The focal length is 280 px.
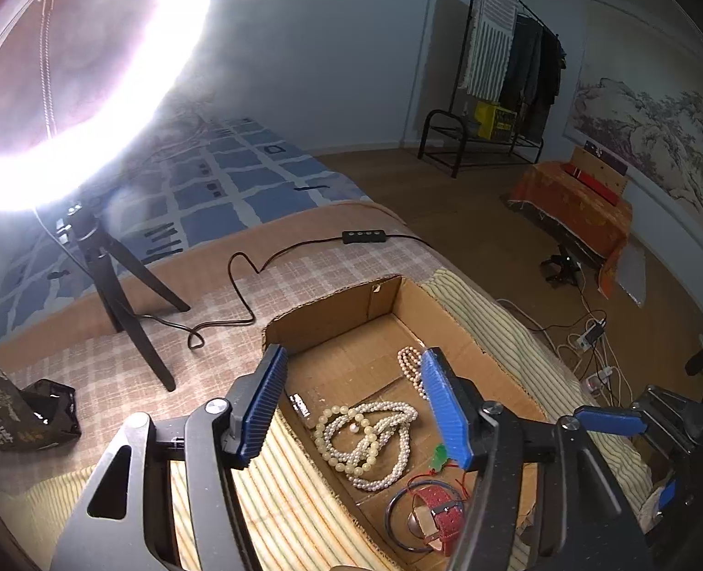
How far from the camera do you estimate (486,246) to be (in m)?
1.103

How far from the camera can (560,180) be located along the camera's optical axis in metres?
1.121

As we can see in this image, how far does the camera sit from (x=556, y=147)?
7.182ft

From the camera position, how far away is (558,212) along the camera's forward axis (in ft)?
3.855

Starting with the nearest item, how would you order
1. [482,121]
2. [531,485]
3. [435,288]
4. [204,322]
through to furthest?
1. [531,485]
2. [204,322]
3. [435,288]
4. [482,121]

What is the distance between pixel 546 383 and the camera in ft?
0.918

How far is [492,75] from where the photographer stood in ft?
4.359

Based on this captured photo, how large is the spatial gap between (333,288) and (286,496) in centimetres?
25.4

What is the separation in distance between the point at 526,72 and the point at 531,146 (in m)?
1.082

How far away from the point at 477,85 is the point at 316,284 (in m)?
1.808

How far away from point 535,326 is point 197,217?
39.48 inches

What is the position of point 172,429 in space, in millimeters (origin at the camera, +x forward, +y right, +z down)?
(64, -53, 43)

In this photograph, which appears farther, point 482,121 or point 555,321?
point 482,121

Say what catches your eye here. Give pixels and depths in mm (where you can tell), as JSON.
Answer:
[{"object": "black bag", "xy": [26, 417]}, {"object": "open cardboard box", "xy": [333, 307], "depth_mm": 278}, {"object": "pinkish pearl strand", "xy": [409, 364]}, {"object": "loose pearl", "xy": [354, 429], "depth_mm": 233}, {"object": "dark bangle", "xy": [398, 508]}, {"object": "black tripod", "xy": [118, 302], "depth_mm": 194}]

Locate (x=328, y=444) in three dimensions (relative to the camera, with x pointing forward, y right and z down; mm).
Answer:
(219, -20, 140)

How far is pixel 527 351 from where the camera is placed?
313 mm

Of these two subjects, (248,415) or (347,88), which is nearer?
(248,415)

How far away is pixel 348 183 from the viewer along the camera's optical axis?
2.066ft
